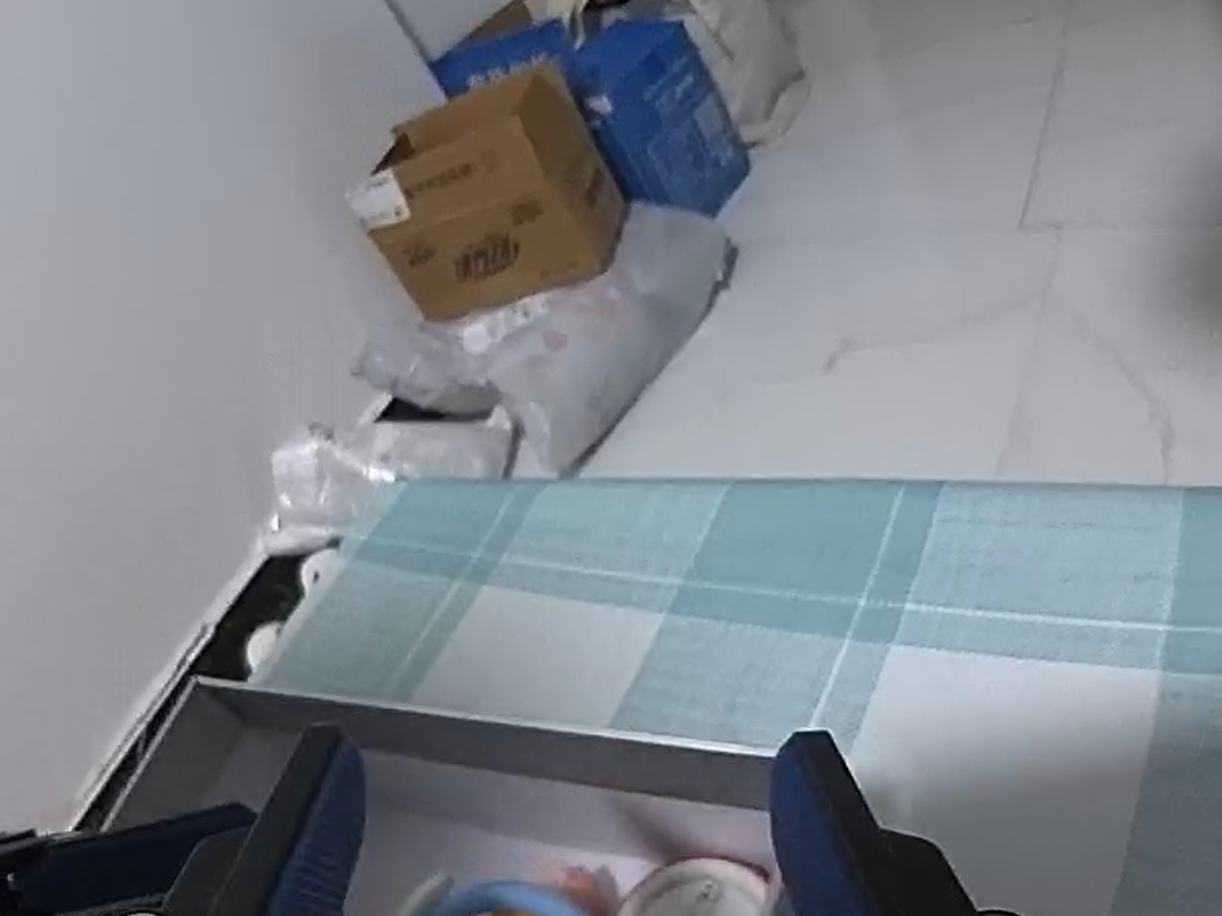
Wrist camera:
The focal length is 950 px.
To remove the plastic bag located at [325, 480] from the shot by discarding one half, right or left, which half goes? left
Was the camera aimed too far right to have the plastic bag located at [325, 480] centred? yes
